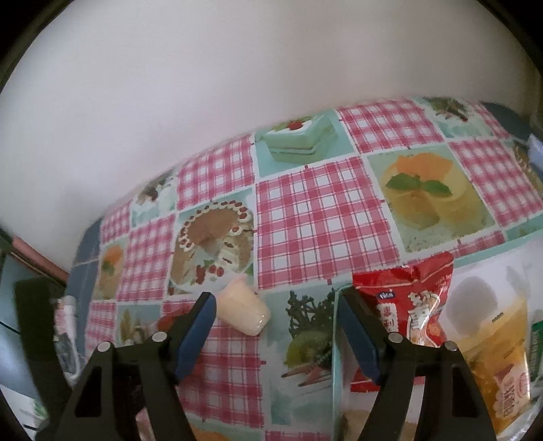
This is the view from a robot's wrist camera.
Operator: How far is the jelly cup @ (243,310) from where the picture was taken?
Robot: 14.3 centimeters
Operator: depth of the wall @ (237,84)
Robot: 23.3 centimeters
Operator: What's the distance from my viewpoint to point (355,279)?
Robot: 11.9 centimeters
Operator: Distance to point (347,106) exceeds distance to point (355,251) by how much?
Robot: 7.0 centimeters
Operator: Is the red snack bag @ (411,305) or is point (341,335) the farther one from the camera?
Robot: point (341,335)
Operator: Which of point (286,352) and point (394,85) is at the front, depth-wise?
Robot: point (286,352)
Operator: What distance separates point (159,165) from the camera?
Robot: 33.6 centimeters
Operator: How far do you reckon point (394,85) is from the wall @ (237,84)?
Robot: 23.6 centimeters
